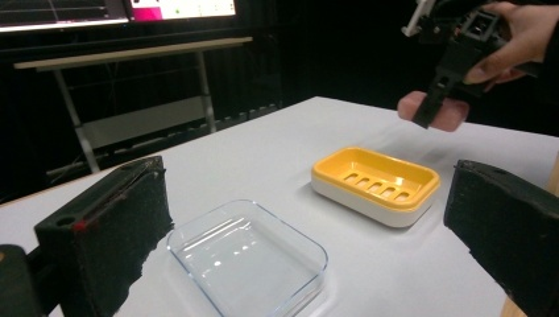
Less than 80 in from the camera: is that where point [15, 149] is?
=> Yes.
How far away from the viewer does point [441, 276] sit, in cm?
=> 23.9 cm, roughly.
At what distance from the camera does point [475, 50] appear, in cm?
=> The camera is 29.3 cm from point [475, 50].
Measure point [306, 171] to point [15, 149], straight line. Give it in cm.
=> About 155.7 cm, straight-line.
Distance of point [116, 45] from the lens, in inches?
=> Somewhere near 45.3 in.
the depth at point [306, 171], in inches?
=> Point [306, 171] sits about 16.5 in away.
